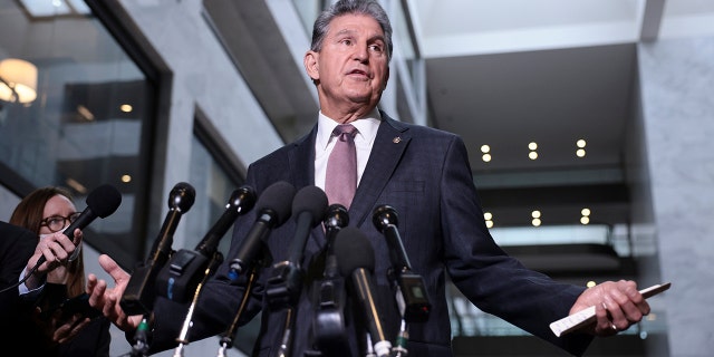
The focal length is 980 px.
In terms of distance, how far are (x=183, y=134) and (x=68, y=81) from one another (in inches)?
78.9

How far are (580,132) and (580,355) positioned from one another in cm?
2156

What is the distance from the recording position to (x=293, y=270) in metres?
1.95

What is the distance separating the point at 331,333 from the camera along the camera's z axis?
188 cm

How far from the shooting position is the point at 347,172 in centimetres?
261

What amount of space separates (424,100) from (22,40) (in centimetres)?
1584

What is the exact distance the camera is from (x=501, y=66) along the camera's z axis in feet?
68.1

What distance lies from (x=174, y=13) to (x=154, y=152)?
4.00 ft

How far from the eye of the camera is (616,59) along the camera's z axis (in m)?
20.1

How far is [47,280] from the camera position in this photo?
14.0 ft

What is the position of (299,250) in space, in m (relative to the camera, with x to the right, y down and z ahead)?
(-0.12, 0.15, 2.01)

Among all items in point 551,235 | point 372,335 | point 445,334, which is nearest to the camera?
point 372,335

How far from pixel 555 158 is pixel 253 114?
49.7 ft

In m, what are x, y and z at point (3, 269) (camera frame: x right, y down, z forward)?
(-1.45, 0.37, 4.04)

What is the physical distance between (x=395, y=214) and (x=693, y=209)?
51.7ft

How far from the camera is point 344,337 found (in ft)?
6.18

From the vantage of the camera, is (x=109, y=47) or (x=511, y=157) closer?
(x=109, y=47)

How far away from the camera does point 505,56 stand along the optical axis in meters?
20.4

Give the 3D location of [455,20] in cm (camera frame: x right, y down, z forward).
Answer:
(212, -340, 2114)

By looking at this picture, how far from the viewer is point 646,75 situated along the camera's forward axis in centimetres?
1856

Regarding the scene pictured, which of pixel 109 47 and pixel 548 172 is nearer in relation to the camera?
pixel 109 47

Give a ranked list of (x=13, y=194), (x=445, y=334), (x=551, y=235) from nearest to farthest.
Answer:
1. (x=445, y=334)
2. (x=13, y=194)
3. (x=551, y=235)

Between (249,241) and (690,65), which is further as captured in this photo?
(690,65)
